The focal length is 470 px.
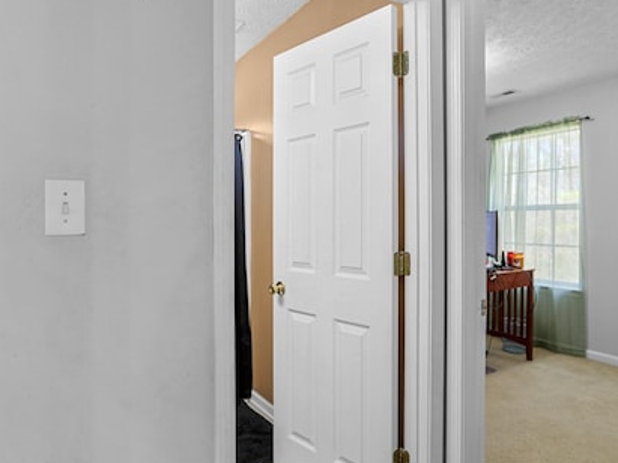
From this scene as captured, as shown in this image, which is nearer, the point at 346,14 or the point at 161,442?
the point at 161,442

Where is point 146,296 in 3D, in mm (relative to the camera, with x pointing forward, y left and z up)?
(1131, 391, -158)

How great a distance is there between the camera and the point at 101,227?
1.09 meters

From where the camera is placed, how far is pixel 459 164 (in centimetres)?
164

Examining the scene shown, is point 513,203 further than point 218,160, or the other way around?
point 513,203

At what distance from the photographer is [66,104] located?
1.06m

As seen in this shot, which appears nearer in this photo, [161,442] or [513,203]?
[161,442]

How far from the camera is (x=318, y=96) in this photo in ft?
6.68

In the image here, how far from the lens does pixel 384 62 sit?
1.76 metres

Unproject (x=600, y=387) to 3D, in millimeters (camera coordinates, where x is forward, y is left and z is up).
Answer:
(3544, -2210, -1179)

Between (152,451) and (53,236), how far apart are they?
0.56m

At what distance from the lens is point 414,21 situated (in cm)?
171

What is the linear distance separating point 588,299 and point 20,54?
4.67m

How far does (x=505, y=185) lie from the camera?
501 cm

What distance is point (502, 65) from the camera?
3.80 m

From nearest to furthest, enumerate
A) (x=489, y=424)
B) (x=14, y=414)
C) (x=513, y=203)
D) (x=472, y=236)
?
(x=14, y=414)
(x=472, y=236)
(x=489, y=424)
(x=513, y=203)

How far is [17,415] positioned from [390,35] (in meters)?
1.63

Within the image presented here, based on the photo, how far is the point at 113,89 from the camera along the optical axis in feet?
3.63

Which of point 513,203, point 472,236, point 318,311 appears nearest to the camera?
point 472,236

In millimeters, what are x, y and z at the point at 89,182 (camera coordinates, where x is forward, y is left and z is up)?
(1078, 501, 111)

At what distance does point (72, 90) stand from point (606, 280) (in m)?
4.50

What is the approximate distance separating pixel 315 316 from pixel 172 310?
3.20 ft

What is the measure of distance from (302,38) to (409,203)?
1.32m
